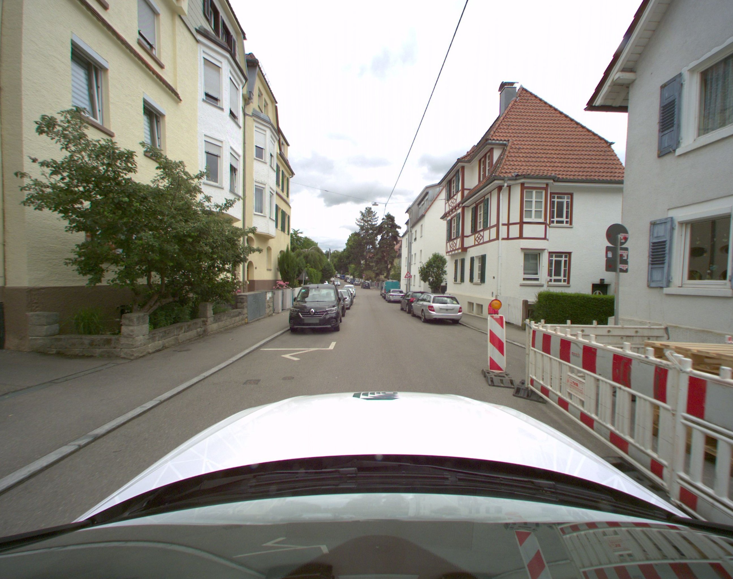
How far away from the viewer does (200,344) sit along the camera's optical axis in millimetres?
7171

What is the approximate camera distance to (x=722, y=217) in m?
5.28

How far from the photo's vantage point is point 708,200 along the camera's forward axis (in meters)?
5.38

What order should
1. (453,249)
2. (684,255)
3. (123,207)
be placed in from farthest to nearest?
1. (453,249)
2. (684,255)
3. (123,207)

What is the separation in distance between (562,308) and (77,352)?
14.9m

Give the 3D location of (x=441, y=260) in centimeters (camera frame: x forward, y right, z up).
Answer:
(2604, 659, 257)

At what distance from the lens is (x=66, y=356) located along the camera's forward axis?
5448mm

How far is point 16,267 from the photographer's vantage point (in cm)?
546

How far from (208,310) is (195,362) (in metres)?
3.08

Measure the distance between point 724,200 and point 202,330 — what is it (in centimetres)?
1215

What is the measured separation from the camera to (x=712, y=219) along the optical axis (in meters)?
5.44

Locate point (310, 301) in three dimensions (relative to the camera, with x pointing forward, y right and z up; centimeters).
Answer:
(1020, -228, -50)

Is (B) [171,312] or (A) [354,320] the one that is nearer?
(B) [171,312]

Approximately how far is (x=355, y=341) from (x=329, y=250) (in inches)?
2295

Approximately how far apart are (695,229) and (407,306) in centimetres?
1315

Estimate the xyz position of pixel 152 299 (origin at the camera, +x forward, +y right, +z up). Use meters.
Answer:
(7.84, -6.27, -0.32)

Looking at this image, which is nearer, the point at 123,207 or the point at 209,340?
the point at 123,207

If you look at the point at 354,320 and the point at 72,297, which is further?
the point at 354,320

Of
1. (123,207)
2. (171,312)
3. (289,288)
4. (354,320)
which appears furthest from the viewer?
(289,288)

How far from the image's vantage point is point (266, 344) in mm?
7760

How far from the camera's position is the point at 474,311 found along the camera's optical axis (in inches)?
638

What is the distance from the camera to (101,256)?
577 cm

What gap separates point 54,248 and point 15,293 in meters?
1.07
